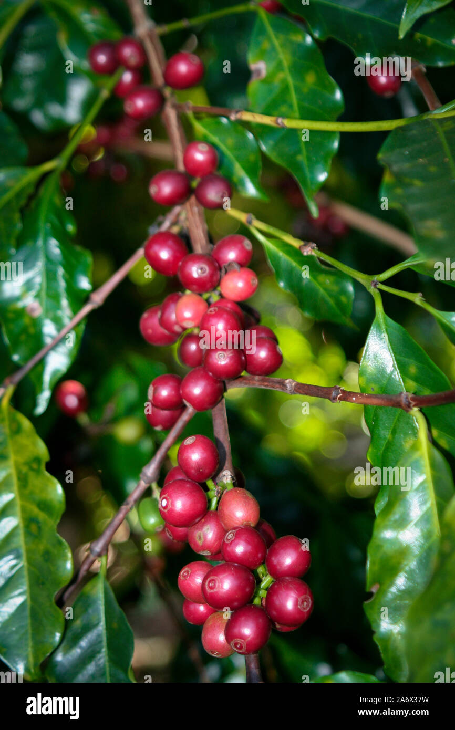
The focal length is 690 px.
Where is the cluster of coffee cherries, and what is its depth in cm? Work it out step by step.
Location: (230, 555)
Endpoints: (179, 445), (267, 640)
Size in the image = sqrt((267 - 179)^2 + (640 - 445)^2) = 214 px
Actual size ≈ 5.9 cm
Distance from the camera = focal length * actual size / size in the image = 690 * 5.9 / 214 = 19.0 cm
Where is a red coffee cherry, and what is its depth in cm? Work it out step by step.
Location: (228, 586)
Endpoints: (202, 591), (255, 580)
Size in the image = sqrt((255 - 202)^2 + (591 - 580)^2) = 54 px
Actual size ≈ 1.4 cm
Distance from the camera = focal length * actual size / size in the image = 690 * 1.4 / 54 = 17.9 cm
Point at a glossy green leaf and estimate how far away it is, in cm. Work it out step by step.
Location: (293, 97)
Endpoints: (273, 15), (316, 214)
Size in the image = sqrt((316 - 273)^2 + (214 - 15)^2) = 204 px
Actual size ≈ 7.2 cm
Distance from the camera = focal length * actual size / size in the image = 690 * 7.2 / 204 = 24.4 cm
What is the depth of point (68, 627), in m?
0.23
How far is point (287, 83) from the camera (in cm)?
24.6
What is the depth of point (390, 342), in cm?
21.4
